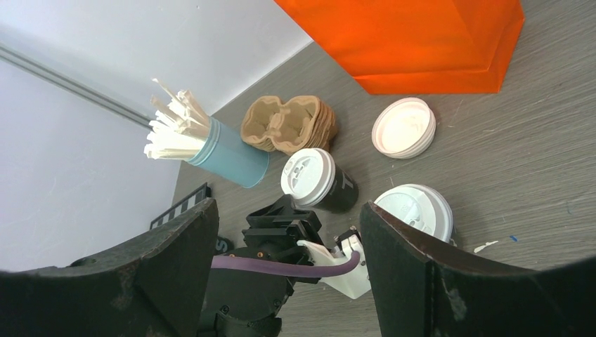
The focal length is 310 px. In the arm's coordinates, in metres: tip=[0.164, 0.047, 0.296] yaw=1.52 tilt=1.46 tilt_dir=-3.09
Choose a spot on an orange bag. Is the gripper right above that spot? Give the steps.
Orange bag: at (412, 45)
Going straight down, the gripper lands at: (471, 289)
Error right in the image ≈ 0.041 m, after correcting for the viewing angle (in raw pixels, the point is left of the landing spot)
Error up in the image ≈ 0.264 m
Image right, in the arm's axes = (cos(yaw), sin(yaw)) = (cos(1.52), sin(1.52)) = (0.051, 0.999)
Image up, in the arm's axes = (-sin(yaw), cos(yaw)) = (-0.999, 0.051)
Move = error right × image right + error up × image up = 0.041 × (0.051, 0.999) + 0.264 × (-0.999, 0.051) = (-0.262, 0.054) m
Goal = tip + move = (0.164, 0.047) + (-0.262, 0.054) = (-0.098, 0.101) m
Distance to move = √((-0.262)² + 0.054²) = 0.268 m
Lined up (within 0.02 m)? 0.268 ≥ 0.02, so no
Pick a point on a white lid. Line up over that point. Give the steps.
White lid: at (309, 168)
Going straight down, the gripper lands at: (471, 289)
Error right in the image ≈ -0.138 m
Error up in the image ≈ 0.166 m
Image right, in the arm's axes = (cos(yaw), sin(yaw)) = (cos(1.52), sin(1.52)) = (0.051, 0.999)
Image up, in the arm's axes = (-sin(yaw), cos(yaw)) = (-0.999, 0.051)
Move = error right × image right + error up × image up = -0.138 × (0.051, 0.999) + 0.166 × (-0.999, 0.051) = (-0.173, -0.129) m
Goal = tip + move = (0.164, 0.047) + (-0.173, -0.129) = (-0.009, -0.082) m
Distance to move = √((-0.173)² + (-0.129)²) = 0.216 m
Lined up before the move (within 0.02 m)? 0.216 ≥ 0.02, so no
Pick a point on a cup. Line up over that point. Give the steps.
Cup: at (321, 189)
Going straight down, the gripper lands at: (471, 289)
Error right in the image ≈ -0.124 m
Error up in the image ≈ 0.131 m
Image right, in the arm's axes = (cos(yaw), sin(yaw)) = (cos(1.52), sin(1.52)) = (0.051, 0.999)
Image up, in the arm's axes = (-sin(yaw), cos(yaw)) = (-0.999, 0.051)
Move = error right × image right + error up × image up = -0.124 × (0.051, 0.999) + 0.131 × (-0.999, 0.051) = (-0.137, -0.117) m
Goal = tip + move = (0.164, 0.047) + (-0.137, -0.117) = (0.027, -0.070) m
Distance to move = √((-0.137)² + (-0.117)²) = 0.180 m
Lined up before the move (within 0.02 m)? 0.180 ≥ 0.02, so no
